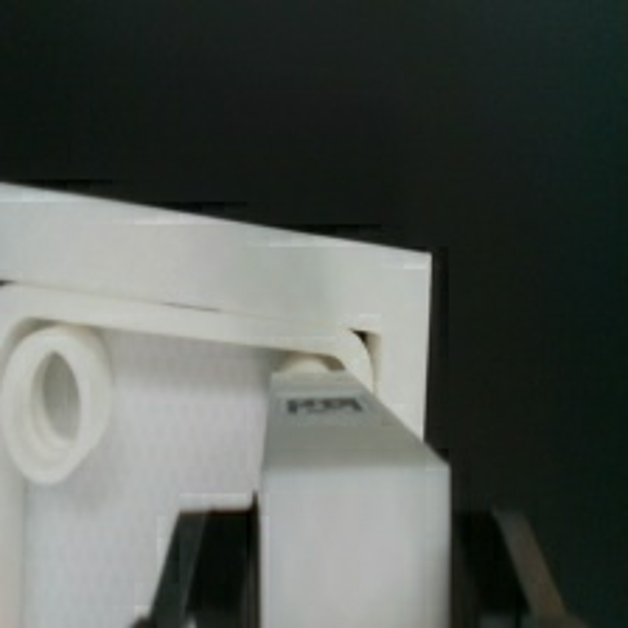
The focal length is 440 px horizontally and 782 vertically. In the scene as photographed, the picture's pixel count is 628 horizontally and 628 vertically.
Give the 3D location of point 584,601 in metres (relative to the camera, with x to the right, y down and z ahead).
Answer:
(0.136, 0.084, 0.227)

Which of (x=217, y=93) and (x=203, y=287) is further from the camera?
(x=217, y=93)

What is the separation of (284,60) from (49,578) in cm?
16.8

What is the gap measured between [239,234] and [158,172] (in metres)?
0.049

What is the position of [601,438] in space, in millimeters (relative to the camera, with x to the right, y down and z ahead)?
(143, 37, 225)

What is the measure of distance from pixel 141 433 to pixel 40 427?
0.039 m

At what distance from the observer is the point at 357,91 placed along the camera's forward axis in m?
0.207

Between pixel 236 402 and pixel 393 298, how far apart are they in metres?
0.076

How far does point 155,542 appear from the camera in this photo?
20.1cm

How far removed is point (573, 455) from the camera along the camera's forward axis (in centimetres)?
22.3

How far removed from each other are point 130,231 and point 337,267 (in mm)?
81

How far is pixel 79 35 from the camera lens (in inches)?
7.60

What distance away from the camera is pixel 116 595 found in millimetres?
200

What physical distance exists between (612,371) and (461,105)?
10.9 cm

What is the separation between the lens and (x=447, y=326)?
0.214 m

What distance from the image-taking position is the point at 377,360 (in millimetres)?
186

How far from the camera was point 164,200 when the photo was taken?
199mm

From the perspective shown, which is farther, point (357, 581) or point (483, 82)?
point (483, 82)

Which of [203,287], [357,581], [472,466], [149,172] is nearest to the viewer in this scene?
[357,581]

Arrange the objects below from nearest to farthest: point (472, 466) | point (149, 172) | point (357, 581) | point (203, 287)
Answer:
point (357, 581)
point (203, 287)
point (149, 172)
point (472, 466)

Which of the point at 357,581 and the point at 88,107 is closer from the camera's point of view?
the point at 357,581

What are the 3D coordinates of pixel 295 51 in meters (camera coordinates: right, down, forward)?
(-0.010, -0.066, 0.203)

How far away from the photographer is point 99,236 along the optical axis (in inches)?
6.70
